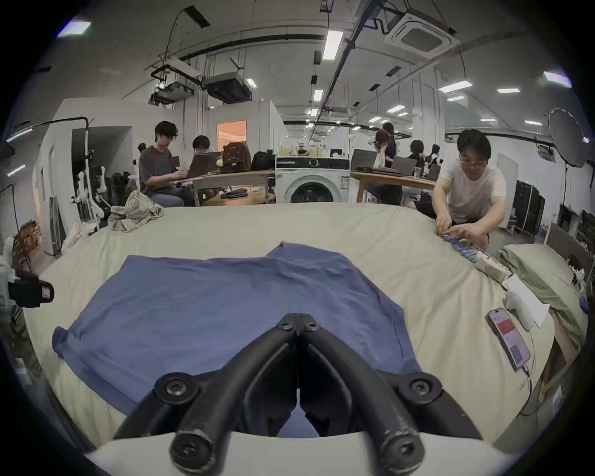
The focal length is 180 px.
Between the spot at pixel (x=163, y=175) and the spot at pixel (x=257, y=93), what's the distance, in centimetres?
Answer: 638.6 centimetres
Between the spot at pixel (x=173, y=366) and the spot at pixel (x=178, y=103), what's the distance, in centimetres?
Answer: 714.9 centimetres
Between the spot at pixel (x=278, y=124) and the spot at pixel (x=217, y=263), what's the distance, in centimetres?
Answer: 752.5 centimetres
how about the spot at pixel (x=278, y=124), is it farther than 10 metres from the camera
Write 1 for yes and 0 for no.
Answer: 0
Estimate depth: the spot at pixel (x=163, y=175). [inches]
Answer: 49.7 inches
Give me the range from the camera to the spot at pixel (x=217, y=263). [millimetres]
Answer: 384 millimetres
